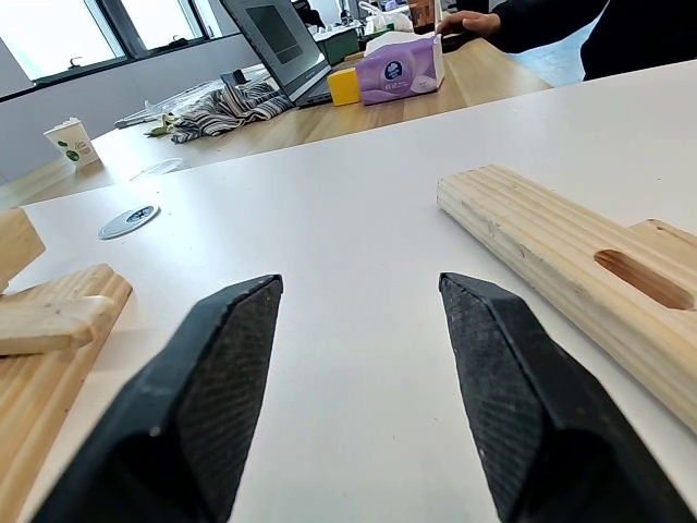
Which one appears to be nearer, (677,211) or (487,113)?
(677,211)

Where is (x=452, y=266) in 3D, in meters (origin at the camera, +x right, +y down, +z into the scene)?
(0.051, -0.003, 0.174)

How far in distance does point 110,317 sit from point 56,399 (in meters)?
0.04

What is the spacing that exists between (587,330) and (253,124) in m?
0.68

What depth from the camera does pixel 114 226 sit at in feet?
1.14

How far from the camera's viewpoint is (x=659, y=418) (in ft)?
0.33

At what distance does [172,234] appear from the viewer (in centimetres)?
29.7

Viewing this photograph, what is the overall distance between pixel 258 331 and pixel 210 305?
0.02m

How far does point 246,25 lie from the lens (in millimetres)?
632

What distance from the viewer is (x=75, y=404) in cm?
15.9

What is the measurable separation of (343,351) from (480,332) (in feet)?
0.28

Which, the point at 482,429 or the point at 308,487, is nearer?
the point at 482,429

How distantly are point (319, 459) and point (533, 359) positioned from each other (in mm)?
85

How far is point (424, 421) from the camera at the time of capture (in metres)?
0.12

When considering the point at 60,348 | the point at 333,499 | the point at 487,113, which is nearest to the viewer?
the point at 333,499

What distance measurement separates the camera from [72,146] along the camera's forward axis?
0.70 m

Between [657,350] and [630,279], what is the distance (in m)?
0.04

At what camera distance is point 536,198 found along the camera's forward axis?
171 millimetres

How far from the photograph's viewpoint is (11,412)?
0.14m

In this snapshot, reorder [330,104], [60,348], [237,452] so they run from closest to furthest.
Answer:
[237,452] < [60,348] < [330,104]

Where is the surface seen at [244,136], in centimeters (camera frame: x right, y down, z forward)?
(-19.7, -24.1, 58.9)

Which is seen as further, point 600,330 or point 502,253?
point 502,253

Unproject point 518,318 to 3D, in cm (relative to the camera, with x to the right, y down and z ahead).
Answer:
(3.3, 0.9, 6.6)
